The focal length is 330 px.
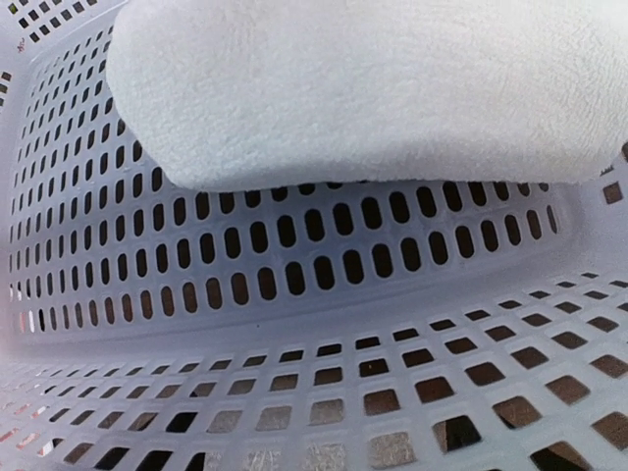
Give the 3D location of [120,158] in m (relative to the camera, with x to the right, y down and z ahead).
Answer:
(-0.108, -0.041, 0.156)

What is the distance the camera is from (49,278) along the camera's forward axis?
154 millimetres

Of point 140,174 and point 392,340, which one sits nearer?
point 392,340

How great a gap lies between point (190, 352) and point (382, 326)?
86mm

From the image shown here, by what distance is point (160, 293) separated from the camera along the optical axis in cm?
14.4

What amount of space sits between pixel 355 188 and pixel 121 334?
135 mm

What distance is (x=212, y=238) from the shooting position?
0.144 meters

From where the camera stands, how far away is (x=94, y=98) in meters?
0.161

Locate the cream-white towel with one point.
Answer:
(373,89)

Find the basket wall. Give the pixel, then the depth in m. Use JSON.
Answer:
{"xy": [294, 265], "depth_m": 0.140}

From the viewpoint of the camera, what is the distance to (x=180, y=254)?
0.145m

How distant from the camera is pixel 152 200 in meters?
0.148

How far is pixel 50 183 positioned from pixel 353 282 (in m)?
0.192

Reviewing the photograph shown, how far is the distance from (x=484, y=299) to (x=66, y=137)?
0.247 meters

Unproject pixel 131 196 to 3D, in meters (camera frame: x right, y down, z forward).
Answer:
(-0.095, -0.019, 0.150)

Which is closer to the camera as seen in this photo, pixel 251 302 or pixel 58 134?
pixel 251 302

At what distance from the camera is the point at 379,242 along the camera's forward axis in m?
0.135

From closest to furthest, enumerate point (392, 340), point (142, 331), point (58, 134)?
point (392, 340), point (142, 331), point (58, 134)

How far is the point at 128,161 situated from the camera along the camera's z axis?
15.2 cm
